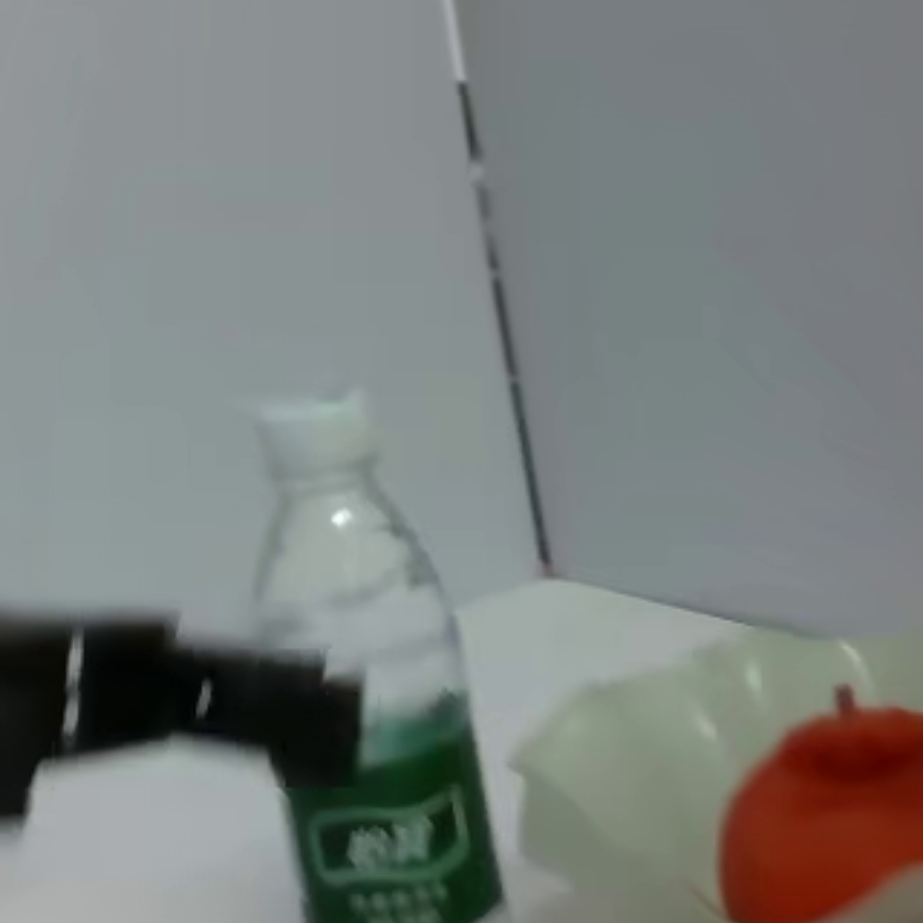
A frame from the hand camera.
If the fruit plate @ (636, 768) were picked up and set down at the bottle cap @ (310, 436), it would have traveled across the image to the left.
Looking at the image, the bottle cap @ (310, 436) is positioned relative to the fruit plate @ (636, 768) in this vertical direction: up.
